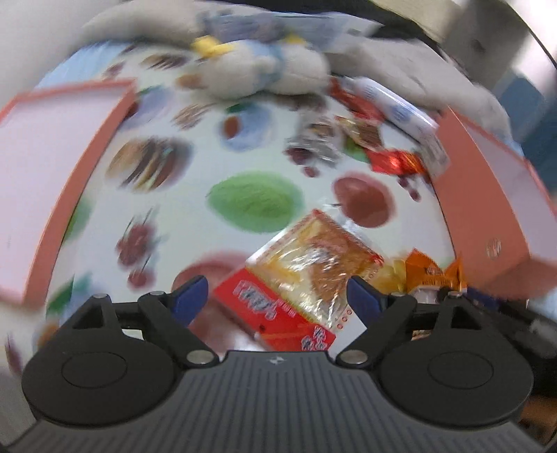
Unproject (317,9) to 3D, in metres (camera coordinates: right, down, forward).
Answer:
(0.111, -0.589, 0.557)

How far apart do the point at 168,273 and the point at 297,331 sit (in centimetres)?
12.4

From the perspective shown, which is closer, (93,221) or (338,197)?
(93,221)

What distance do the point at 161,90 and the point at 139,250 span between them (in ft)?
0.990

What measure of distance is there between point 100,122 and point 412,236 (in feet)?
1.557

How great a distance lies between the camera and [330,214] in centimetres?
30.7

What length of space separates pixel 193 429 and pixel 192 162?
0.983ft

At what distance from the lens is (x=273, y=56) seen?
1.158ft

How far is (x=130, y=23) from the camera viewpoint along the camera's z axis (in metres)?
0.433

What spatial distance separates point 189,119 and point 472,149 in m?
0.431

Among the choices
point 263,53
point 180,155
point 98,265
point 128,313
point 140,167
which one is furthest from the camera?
point 263,53

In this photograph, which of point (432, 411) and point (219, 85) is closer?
point (432, 411)

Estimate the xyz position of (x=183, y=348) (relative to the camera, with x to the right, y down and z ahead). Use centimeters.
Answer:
(-2.6, 3.6, 6.2)

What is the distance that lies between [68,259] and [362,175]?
0.387 m

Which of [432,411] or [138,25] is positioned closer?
[432,411]

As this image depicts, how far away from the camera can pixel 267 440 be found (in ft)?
0.115

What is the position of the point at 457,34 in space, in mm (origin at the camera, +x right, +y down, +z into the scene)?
(1473, -1512, 1339)

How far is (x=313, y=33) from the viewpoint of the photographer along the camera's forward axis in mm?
381

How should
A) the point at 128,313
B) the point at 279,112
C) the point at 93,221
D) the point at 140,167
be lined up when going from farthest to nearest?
the point at 279,112
the point at 140,167
the point at 93,221
the point at 128,313

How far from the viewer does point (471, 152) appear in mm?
310

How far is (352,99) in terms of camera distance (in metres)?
0.470

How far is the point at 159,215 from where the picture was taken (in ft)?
0.820

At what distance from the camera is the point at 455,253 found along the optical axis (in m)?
0.323
